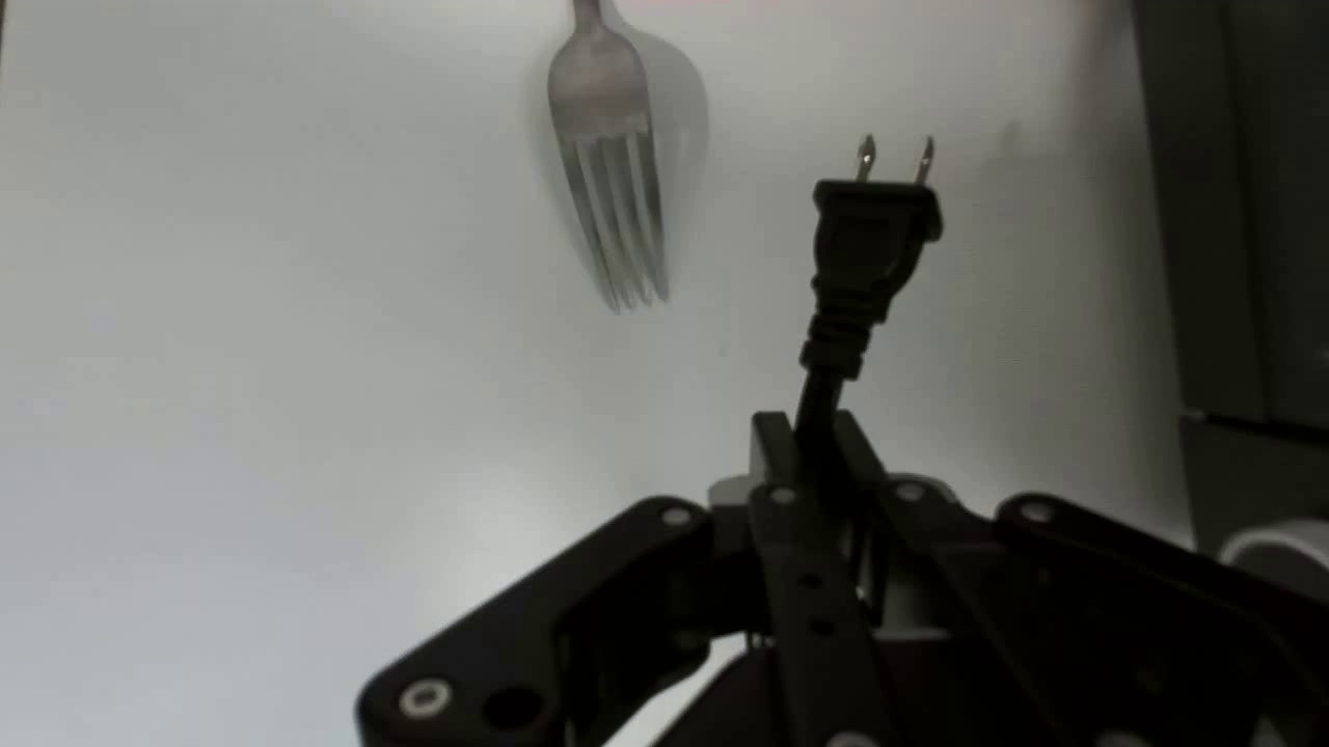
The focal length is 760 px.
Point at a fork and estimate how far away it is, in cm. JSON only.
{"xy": [601, 92], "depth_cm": 20.2}
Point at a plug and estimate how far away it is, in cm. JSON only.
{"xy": [870, 242], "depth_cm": 14.9}
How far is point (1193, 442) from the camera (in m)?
0.23
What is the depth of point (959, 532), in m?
0.12
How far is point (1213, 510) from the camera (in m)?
0.23
